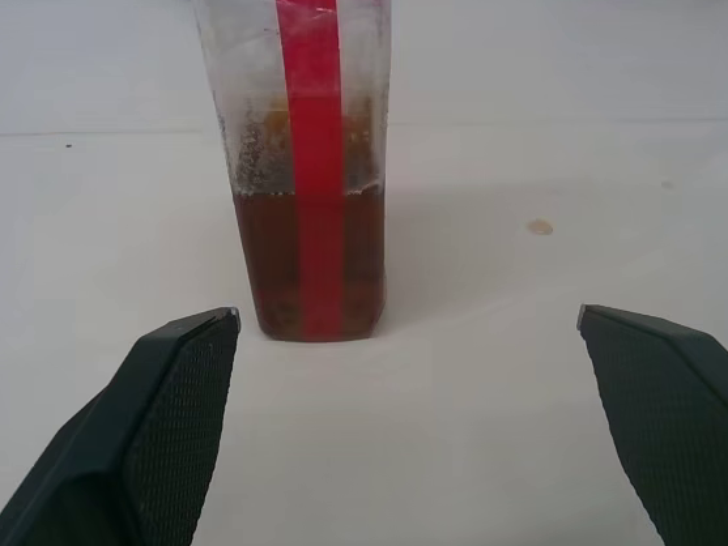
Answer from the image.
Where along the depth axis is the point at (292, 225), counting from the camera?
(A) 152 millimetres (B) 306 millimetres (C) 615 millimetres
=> A
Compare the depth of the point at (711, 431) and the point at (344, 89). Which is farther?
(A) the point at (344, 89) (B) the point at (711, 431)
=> A
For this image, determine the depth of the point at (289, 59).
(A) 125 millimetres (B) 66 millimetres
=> A
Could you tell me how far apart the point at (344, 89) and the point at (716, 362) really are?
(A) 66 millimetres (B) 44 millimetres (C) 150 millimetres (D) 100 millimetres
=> D
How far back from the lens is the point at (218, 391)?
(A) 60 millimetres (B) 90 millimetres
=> B
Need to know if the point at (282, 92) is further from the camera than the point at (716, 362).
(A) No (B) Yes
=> B
